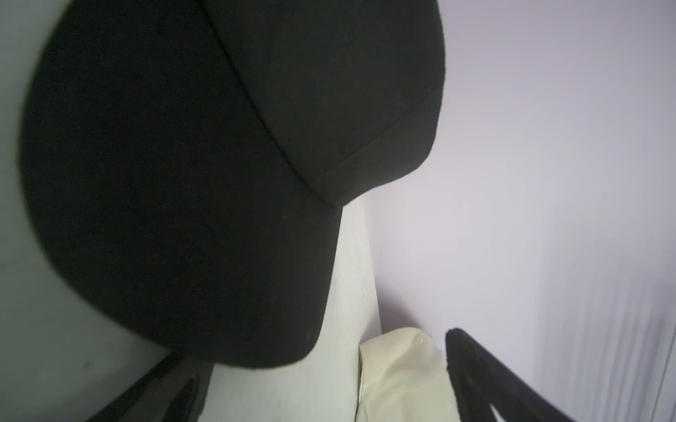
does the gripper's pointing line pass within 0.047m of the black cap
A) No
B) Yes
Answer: A)
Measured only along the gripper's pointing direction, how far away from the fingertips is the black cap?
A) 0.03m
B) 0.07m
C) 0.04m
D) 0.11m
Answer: A)
